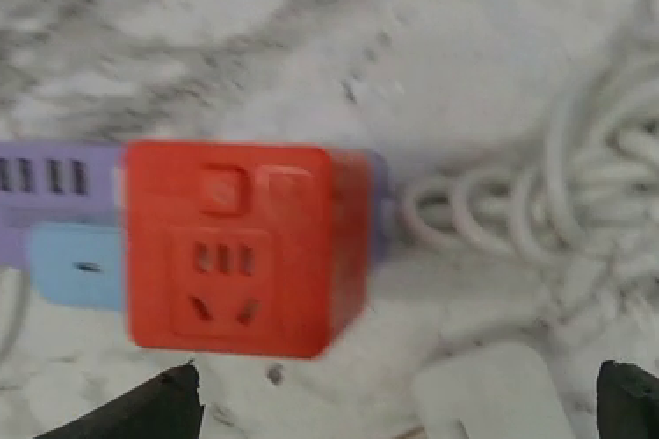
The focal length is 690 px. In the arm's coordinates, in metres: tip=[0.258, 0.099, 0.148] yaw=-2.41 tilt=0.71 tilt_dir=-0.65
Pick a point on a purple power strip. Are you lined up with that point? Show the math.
Purple power strip: at (27, 183)
Where the gripper would land if lowered vertically: (469, 284)
Offset right in the image ≈ -0.166 m
Offset up in the image ≈ 0.044 m
Image right, in the arm's axes = (cos(yaw), sin(yaw)) = (cos(-2.41), sin(-2.41)) = (-0.744, -0.668)
Image up, in the arm's axes = (-sin(yaw), cos(yaw)) = (0.668, -0.744)
Move = offset right * image right + offset up * image up = -0.166 * (-0.744, -0.668) + 0.044 * (0.668, -0.744) = (0.153, 0.078) m
New position = tip + move = (0.258, 0.099) + (0.153, 0.078) = (0.411, 0.177) m
Distance to move = sqrt(0.153^2 + 0.078^2) = 0.172 m
Lined up (within 0.02 m)? 0.172 >= 0.02, so no
